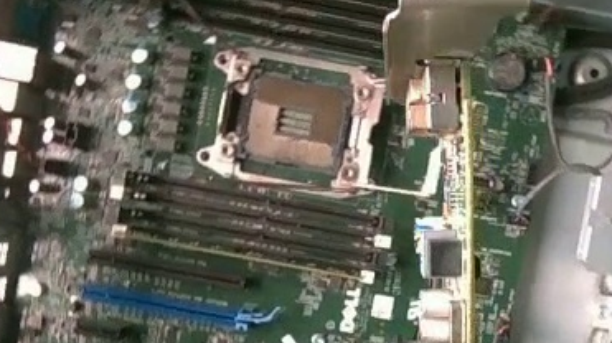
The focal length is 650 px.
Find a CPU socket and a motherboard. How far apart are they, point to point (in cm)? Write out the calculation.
CPU socket: at (289, 131), depth ≈ 37.0 cm
Motherboard: at (244, 210), depth ≈ 37.1 cm
Gap across the image ≈ 5.2 cm
Depth gap = 37.1 - 37.0 = 0.1 cm
Distance = sqrt(gap across the image^2 + depth gap^2) = sqrt(5.2^2 + 0.1^2) = 5.2 cm
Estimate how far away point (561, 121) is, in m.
0.390
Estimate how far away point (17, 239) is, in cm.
36.7
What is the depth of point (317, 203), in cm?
37.2
